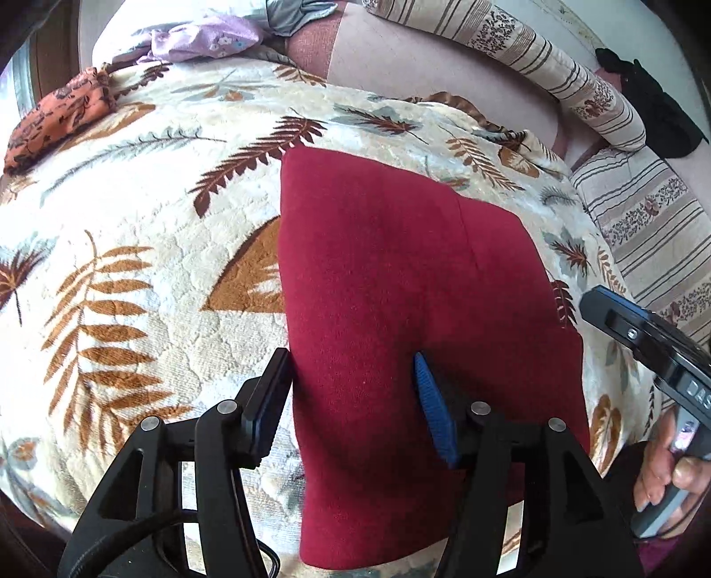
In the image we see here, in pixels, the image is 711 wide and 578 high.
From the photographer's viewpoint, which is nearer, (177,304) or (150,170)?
(177,304)

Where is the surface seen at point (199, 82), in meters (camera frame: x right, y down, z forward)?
(-0.261, -0.358, 0.311)

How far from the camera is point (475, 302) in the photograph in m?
0.147

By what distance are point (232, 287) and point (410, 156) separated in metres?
0.282

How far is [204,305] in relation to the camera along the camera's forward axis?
6.13 inches

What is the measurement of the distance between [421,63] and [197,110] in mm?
453

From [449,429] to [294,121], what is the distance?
35.7 centimetres

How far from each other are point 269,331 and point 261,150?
0.205 metres

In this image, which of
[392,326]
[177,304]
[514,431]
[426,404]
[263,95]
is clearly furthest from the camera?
[263,95]

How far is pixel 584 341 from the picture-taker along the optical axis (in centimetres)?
24.5

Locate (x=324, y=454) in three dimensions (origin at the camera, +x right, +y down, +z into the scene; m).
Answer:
(-0.011, 0.064, 0.093)

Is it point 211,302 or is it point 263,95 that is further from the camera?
point 263,95

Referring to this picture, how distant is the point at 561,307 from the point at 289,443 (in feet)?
1.070

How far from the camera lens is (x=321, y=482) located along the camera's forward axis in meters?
0.090

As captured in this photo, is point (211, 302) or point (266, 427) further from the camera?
point (211, 302)

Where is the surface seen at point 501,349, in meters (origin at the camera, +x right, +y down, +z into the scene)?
(0.084, 0.033, 0.135)

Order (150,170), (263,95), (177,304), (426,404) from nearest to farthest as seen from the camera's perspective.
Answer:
1. (426,404)
2. (177,304)
3. (150,170)
4. (263,95)

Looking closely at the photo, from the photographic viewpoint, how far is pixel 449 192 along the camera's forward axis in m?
0.194

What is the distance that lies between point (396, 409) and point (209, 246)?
16.6 cm

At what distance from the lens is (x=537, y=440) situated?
0.062 meters

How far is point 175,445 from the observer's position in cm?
6.0

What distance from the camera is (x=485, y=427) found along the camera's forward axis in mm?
67

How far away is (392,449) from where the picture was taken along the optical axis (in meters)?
0.094
